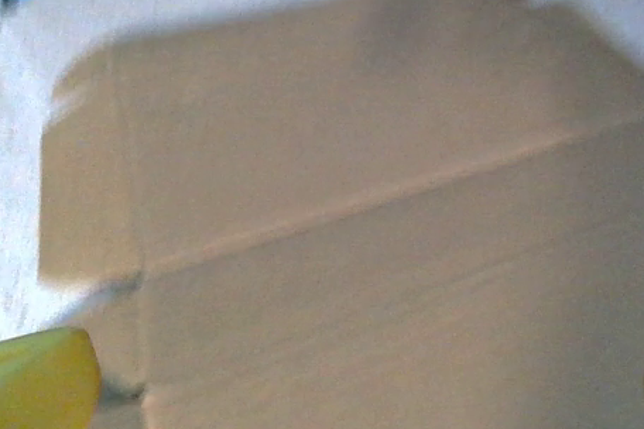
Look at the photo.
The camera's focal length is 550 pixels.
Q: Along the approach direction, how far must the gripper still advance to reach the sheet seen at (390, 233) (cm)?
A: 14.2 cm or so.
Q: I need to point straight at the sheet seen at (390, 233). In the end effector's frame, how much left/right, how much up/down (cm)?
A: The gripper should go 0.9 cm to the right and 7.1 cm down.
